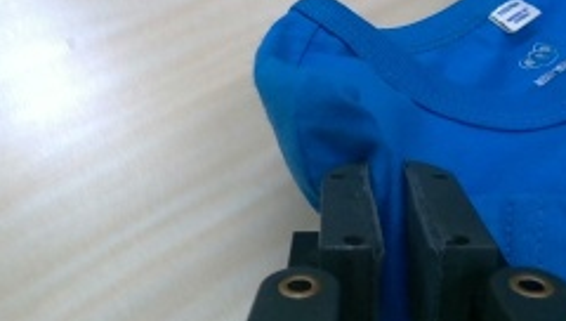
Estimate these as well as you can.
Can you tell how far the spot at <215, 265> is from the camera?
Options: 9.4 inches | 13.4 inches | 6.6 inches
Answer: 6.6 inches
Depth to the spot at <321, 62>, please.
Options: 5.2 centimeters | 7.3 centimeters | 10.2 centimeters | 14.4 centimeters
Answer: 14.4 centimeters
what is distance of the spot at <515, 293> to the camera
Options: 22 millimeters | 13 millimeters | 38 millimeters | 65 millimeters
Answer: 65 millimeters
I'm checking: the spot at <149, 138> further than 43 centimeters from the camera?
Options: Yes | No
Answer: No
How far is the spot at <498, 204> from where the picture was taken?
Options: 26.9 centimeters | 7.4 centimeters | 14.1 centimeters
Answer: 14.1 centimeters
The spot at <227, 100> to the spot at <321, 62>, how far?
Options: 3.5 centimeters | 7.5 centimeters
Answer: 7.5 centimeters
